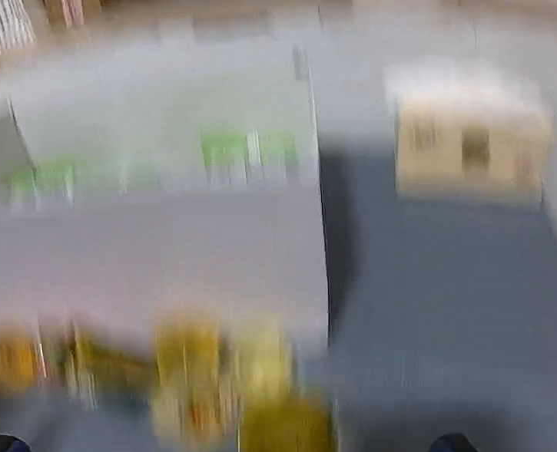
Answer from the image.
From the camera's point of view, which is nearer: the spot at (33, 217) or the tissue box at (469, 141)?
spot at (33, 217)
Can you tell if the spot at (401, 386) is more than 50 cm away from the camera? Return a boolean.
False
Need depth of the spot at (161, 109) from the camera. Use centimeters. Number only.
40.1
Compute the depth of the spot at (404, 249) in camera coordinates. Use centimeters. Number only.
33.4
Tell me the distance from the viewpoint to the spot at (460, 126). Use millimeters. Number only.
357
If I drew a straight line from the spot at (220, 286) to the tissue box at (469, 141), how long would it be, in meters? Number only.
0.243
